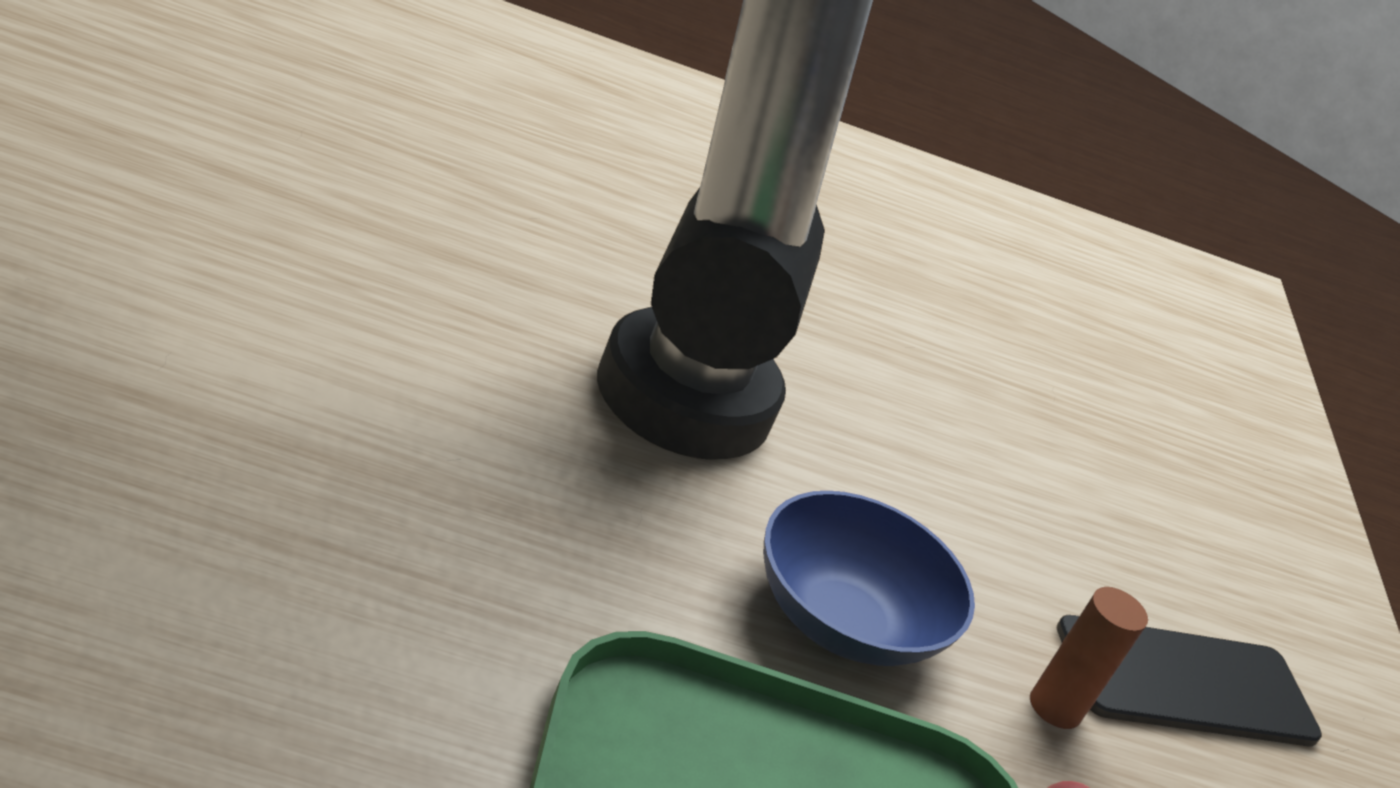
In terms of distance to the camera, which is greater: the surface at column 265, row 724 or the phone at column 1206, row 687?
The phone at column 1206, row 687

I'd like to know which is nearer the camera: the cylinder at column 1088, row 657 or the surface at column 32, row 710.
The surface at column 32, row 710

Which has the lower depth value, the surface at column 705, row 747 or the bowl at column 865, row 578?
The surface at column 705, row 747

Looking at this photo, what's the depth of the surface at column 722, row 241? A rough figure will do. Write numbers in words.
One hundred two centimetres

how far is the surface at column 779, row 782 from the phone at column 1206, row 687 in real life
A rough figure will do. Write numbers in words.
Thirty-one centimetres

What's the camera depth reading for the surface at column 779, row 574? A rough figure will do. Write numbers in words.
Ninety-seven centimetres

Is the surface at column 779, row 782 nearer than 70 centimetres to the camera or not?
No

